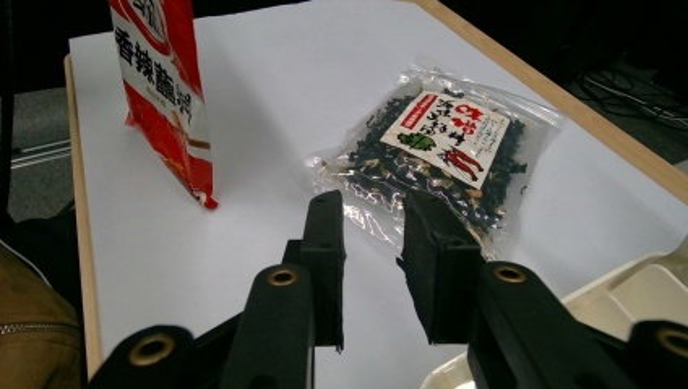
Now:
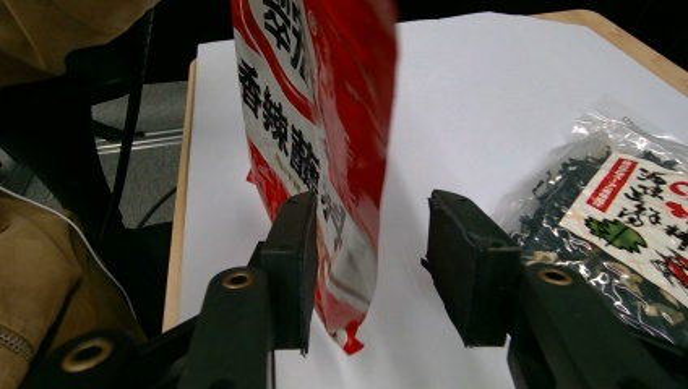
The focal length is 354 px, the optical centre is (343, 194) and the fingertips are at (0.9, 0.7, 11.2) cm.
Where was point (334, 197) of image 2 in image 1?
[184, 89]
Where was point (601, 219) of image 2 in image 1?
[408, 133]
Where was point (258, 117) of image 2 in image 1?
[132, 64]
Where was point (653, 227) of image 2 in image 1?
[441, 134]
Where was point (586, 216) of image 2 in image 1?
[398, 133]
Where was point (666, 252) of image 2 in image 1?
[447, 147]
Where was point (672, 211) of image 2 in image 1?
[454, 123]
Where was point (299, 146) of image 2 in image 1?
[160, 74]
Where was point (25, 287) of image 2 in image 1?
out of view
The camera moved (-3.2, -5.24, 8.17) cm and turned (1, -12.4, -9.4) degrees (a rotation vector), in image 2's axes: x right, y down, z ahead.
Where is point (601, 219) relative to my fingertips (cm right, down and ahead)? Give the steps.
Match in image 1: (408, 133)
Lens distortion: small
Without the rotation = (408, 133) rotated by (-1, 12.4, 9.4) degrees = (501, 154)
Parallax in x = 501 − 601 = -100 px
Pixels from centre = 501 − 343 = 158 px
Depth = (focal length × move right − pixels from centre × move ahead) / parallax = (354 × (-3.2) − 158 × 8.17) / (-100) = (-1132.8 − 1290.86) / (-100) = -2423.66 / (-100) = 24.2 cm
Right of the camera ≈ 17.8 cm
Down from the camera ≈ 1.7 cm
From the fingertips = (right, down, depth) − fingertips = (17.8, 1.7, 24.2) − (0.9, 0.7, 11.2) = (16.9, 1.0, 13.0) cm
Would the fingertips close on that exact spot? no
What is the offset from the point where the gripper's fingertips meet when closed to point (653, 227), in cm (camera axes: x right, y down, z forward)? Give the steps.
Match in image 1: (441, 134)
Lens distortion: small
Without the rotation = (441, 134) rotated by (-1, 12.4, 9.4) degrees = (539, 160)
Parallax in x = 539 − 653 = -114 px
Pixels from centre = 539 − 343 = 196 px
Depth = (focal length × move right − pixels from centre × move ahead) / parallax = (354 × (-3.2) − 196 × 8.17) / (-114) = (-1132.8 − 1601.32) / (-114) = -2734.12 / (-114) = 24.0 cm
Right of the camera ≈ 21.2 cm
Down from the camera ≈ 2.3 cm
From the fingertips = (right, down, depth) − fingertips = (21.2, 2.3, 24.0) − (0.9, 0.7, 11.2) = (20.3, 1.6, 12.8) cm
Would the fingertips close on that exact spot? no
